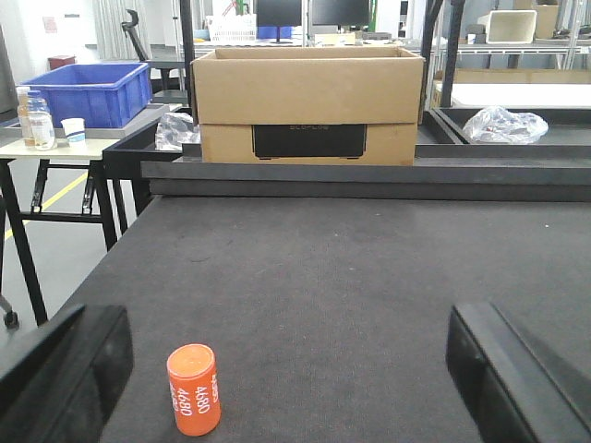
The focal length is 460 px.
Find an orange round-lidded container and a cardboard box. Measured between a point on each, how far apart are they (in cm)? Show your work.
Orange round-lidded container: pixel (191, 364), depth ≈ 43.9 cm
Cardboard box: pixel (275, 105), depth ≈ 90.4 cm
Gap across the image ≈ 35.4 cm
Depth gap = 90.4 − 43.9 = 46.5 cm
Straight-line distance = √(gap across the image² + depth gap²) = √(35.4² + 46.5²) = 58.4 cm
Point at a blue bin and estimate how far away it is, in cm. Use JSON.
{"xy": [105, 94], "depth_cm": 145.4}
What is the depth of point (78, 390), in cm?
8.2
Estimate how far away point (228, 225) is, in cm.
85.9
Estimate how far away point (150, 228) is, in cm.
85.5
